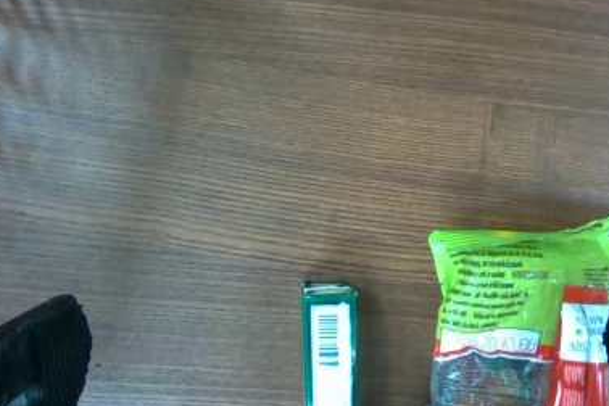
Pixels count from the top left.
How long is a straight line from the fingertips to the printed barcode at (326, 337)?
14.5 centimetres
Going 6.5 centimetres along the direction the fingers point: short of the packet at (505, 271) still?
yes
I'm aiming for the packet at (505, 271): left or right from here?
right
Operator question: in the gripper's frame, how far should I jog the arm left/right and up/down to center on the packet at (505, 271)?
right: 7.1 centimetres, down: 8.8 centimetres
